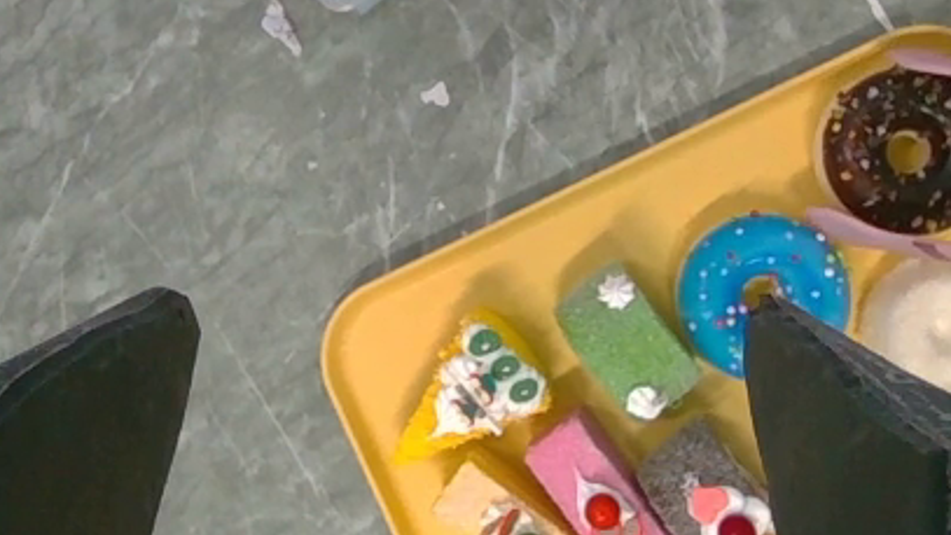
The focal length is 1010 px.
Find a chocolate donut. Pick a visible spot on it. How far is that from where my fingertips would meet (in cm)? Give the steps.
Where the fingertips would meet: pixel (463, 309), depth ≈ 14.9 cm
Chocolate donut: pixel (917, 113), depth ≈ 39.0 cm
Ahead = object depth - fingertip depth = 39.0 - 14.9 = 24.1 cm
Right of the fingertips ≈ 16.6 cm
Down from the fingertips ≈ -4.8 cm
Straight-line distance = √(ahead² + right² + down²) = √(24.1² + 16.6² + (-4.8)²) = 29.7 cm
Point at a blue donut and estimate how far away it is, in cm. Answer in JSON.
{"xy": [772, 248], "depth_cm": 39.5}
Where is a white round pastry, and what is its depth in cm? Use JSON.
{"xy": [938, 314], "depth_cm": 38.7}
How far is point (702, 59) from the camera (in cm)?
43.0
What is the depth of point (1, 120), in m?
0.471
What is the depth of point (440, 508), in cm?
40.1
